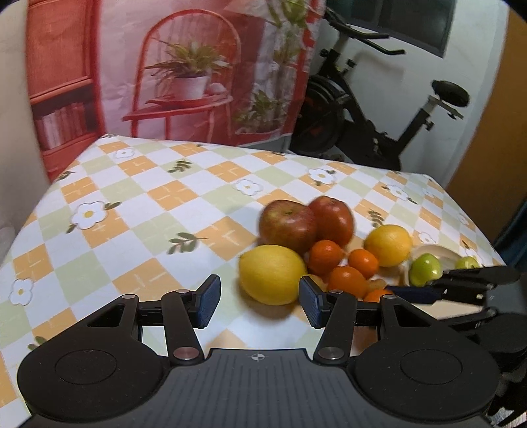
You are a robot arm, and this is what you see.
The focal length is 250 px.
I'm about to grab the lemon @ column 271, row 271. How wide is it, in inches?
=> 2.3 inches
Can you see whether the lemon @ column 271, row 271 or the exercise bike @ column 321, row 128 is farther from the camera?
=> the exercise bike
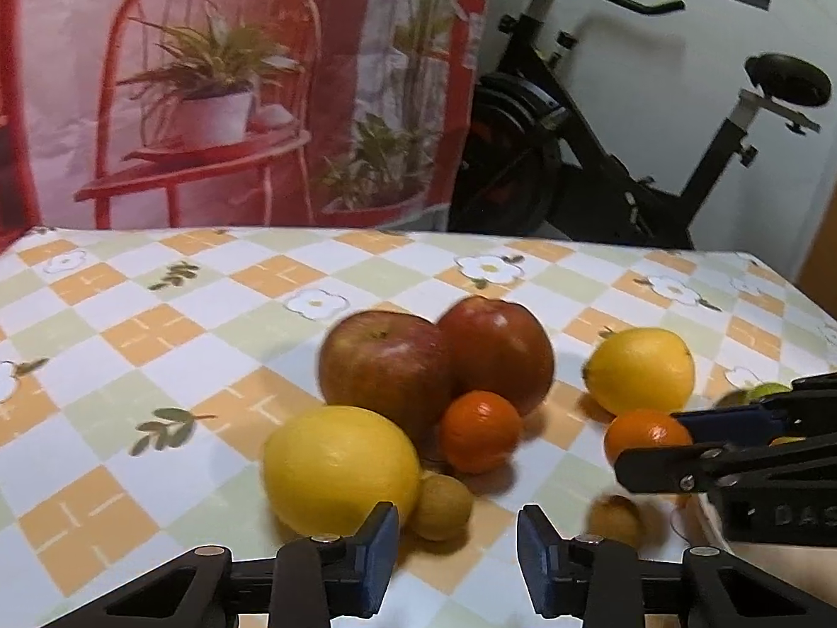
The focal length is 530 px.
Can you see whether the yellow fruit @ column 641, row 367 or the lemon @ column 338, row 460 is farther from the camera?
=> the yellow fruit
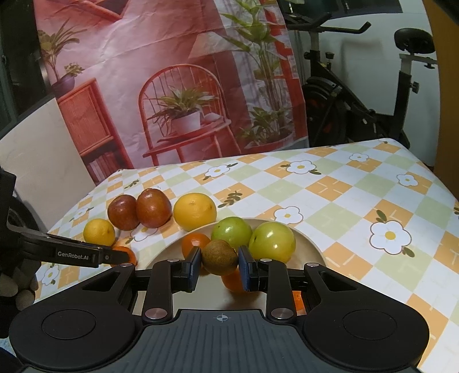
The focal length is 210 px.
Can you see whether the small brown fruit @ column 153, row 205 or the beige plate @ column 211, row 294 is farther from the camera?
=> the small brown fruit
